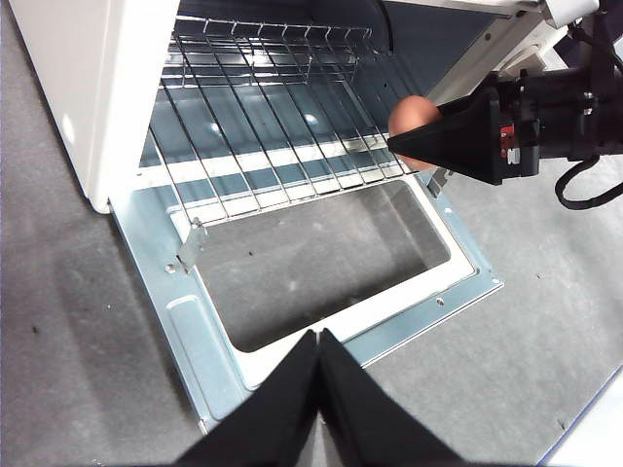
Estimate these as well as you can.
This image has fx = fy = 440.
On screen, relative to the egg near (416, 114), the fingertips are lower.
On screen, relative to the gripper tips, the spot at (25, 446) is lower.
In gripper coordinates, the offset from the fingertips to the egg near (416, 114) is 7 cm to the right, 4 cm up and 24 cm forward.
